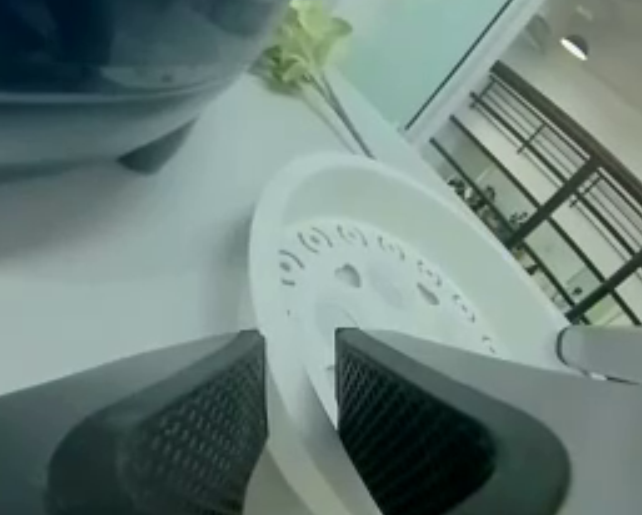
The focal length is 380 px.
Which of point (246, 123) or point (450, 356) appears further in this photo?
point (246, 123)

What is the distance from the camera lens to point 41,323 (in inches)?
4.40

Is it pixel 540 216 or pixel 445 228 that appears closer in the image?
pixel 445 228

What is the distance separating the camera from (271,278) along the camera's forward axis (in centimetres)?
12.9

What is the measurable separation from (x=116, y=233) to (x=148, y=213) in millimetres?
21

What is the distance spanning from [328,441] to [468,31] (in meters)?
1.964

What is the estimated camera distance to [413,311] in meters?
0.211

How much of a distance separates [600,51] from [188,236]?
5.970m

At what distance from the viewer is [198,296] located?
0.157 metres

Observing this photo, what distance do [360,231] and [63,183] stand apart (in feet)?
0.505

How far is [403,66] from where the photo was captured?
1828 mm

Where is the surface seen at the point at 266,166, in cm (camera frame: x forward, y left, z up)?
(24.2, 3.6, 5.9)

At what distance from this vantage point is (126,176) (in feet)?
0.547

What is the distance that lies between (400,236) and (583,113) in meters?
5.914

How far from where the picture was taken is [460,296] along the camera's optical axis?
24.3cm

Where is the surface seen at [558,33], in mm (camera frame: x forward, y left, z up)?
(4118, -3377, 2857)

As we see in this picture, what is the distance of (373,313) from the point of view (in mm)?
193

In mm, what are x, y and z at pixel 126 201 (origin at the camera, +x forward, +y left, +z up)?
(159, 89, 22)

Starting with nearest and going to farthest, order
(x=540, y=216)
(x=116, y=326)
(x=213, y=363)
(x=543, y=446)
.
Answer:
(x=543, y=446), (x=213, y=363), (x=116, y=326), (x=540, y=216)

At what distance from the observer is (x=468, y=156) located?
6.799ft

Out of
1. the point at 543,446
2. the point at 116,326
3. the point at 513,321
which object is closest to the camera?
the point at 543,446

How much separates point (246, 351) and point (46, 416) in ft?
0.170

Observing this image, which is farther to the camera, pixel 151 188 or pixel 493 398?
pixel 151 188
